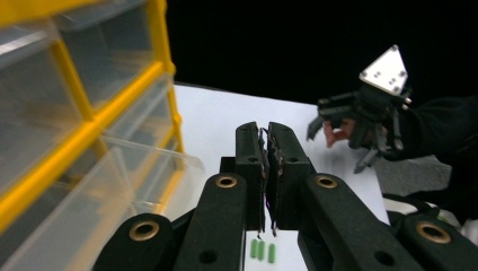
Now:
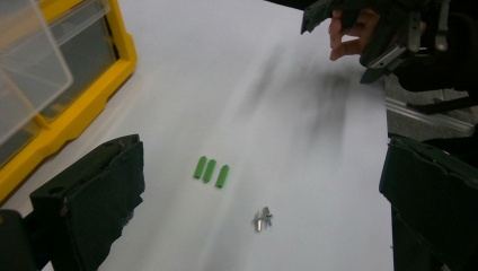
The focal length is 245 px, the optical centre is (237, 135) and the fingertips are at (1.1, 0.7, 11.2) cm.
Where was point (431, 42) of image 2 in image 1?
[392, 143]
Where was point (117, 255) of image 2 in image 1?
out of view
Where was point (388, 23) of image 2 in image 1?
[362, 126]
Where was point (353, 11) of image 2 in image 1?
[338, 120]
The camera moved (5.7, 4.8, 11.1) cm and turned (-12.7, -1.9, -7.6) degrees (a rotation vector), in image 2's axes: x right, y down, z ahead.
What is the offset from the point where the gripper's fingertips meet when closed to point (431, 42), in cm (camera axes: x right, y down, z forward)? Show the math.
Match in image 1: (392, 143)
Lens distortion: small
Without the rotation = (392, 143) rotated by (12.7, 1.9, 7.6) degrees = (406, 110)
Disparity in y = 110 − 42 = 68 px
Pixels from centre = 110 − 135 = -25 px
Depth = (focal length × move down − pixels from centre × move ahead) / disparity = (245 × 4.8 − (-25) × 11.1) / 68 = (1176 − (-277.5)) / 68 = 1453.5 / 68 = 21.4 cm
Right of the camera ≈ 17.1 cm
Down from the camera ≈ -8.3 cm
Offset = (right, down, depth) − fingertips = (17.1, -8.3, 21.4) − (1.1, 0.7, 11.2) = (16.0, -9.0, 10.2) cm
Between the fingers? no
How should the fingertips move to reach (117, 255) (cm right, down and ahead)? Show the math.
Match in image 1: out of view, so can't triangulate
Depth ≈ 19.9 cm
Right of the camera ≈ -9.8 cm
Down from the camera ≈ 9.9 cm
Offset = (right, down, depth) − fingertips = (-9.8, 9.9, 19.9) − (1.1, 0.7, 11.2) = (-10.9, 9.2, 8.7) cm
Between the fingers? no
